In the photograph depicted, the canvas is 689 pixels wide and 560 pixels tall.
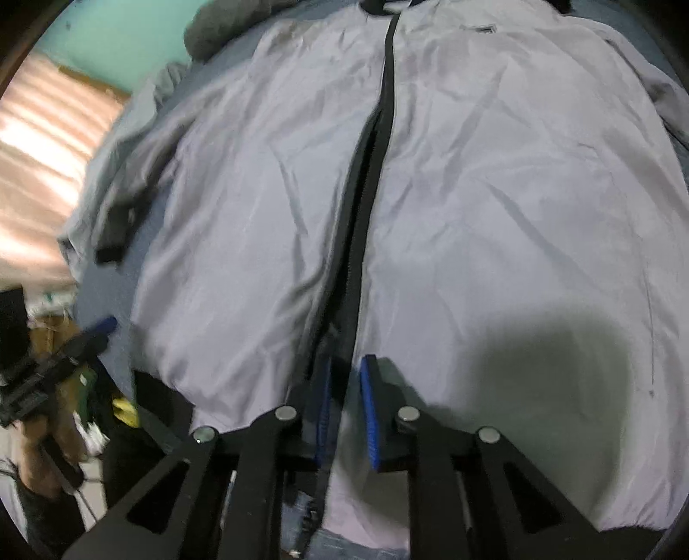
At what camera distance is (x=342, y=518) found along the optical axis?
0.10m

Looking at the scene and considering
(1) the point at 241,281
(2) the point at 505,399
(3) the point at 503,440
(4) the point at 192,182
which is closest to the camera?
(3) the point at 503,440

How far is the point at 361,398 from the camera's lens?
0.371 feet

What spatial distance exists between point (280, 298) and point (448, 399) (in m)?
0.10

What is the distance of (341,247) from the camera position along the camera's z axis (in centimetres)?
13.7

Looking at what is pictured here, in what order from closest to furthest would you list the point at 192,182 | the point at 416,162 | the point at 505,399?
1. the point at 505,399
2. the point at 416,162
3. the point at 192,182

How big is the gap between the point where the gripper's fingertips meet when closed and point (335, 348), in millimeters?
12

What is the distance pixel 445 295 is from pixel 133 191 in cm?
47.0

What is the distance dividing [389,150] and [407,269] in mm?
79

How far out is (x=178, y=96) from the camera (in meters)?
0.60

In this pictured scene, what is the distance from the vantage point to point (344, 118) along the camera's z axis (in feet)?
0.56

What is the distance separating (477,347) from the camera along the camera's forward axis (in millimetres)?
96

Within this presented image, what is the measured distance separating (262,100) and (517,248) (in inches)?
12.30

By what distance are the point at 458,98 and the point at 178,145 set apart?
0.41 metres

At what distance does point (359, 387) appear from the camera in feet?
0.38

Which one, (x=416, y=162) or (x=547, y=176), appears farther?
(x=416, y=162)

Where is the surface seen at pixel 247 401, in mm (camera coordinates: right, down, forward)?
(-54, 60, 132)

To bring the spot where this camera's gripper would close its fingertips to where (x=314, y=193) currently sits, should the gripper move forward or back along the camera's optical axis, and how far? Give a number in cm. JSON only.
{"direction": "forward", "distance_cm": 2.9}

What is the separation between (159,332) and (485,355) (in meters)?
0.25

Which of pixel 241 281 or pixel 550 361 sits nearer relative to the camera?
pixel 550 361

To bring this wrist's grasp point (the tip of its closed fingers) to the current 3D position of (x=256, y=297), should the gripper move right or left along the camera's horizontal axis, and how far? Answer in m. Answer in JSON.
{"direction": "left", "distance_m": 0.053}

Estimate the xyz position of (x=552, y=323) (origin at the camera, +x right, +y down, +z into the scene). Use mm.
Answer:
(84, 12, 82)

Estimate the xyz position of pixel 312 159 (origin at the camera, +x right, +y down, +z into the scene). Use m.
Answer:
(-0.023, -0.097, 0.172)

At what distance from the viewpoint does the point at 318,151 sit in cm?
17.2

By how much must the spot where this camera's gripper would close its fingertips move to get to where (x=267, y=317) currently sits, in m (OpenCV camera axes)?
(-0.042, -0.024, 0.009)

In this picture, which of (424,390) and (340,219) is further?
(340,219)

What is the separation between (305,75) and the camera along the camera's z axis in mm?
219
